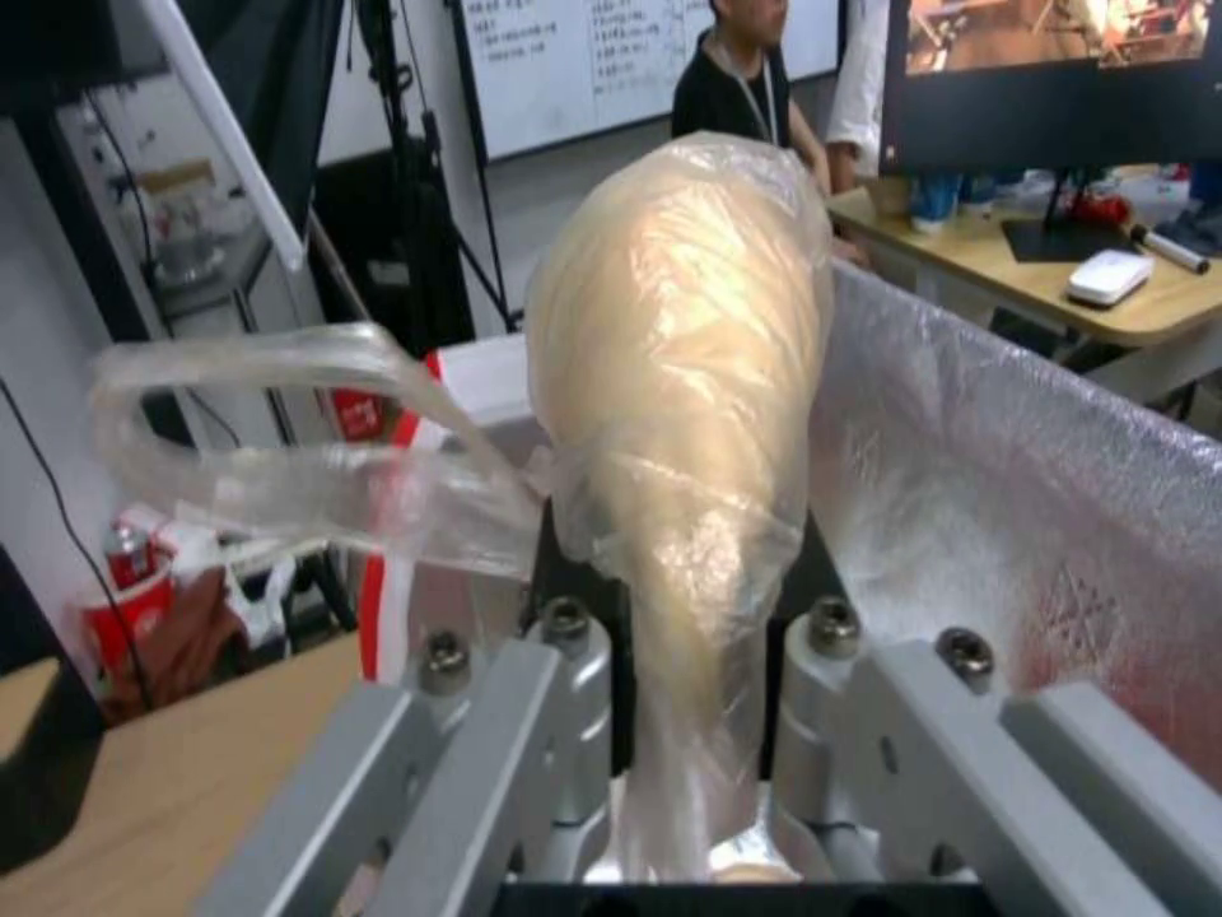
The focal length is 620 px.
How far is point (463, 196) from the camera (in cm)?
224.6
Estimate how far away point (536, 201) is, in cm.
240.1
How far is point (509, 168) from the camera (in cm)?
231.2
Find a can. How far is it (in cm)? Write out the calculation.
Position in the image: (129, 549)
Opposite edges: (120, 524), (137, 583)
Span in the image = √((137 − 120)² + (583 − 524)²) = 61 px
Real span ≈ 8.8 cm
Distance from the camera = focal length × real span / span in the image = 620 × 8.8 / 61 = 89.4 cm
